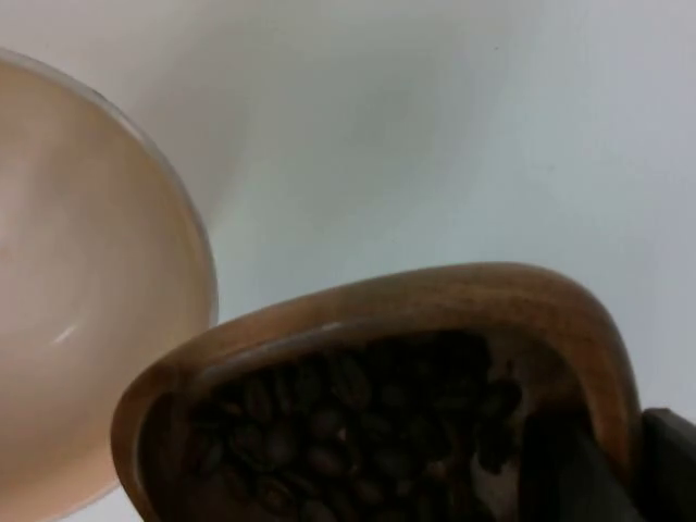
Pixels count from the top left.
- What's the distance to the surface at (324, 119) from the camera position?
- approx. 0.323 metres
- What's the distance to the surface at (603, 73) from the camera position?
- approx. 0.356 metres
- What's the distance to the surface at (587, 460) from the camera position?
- approx. 0.097 metres
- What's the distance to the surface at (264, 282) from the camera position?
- approx. 0.322 metres
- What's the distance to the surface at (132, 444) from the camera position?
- approx. 0.128 metres
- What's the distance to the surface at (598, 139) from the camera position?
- approx. 0.358 metres
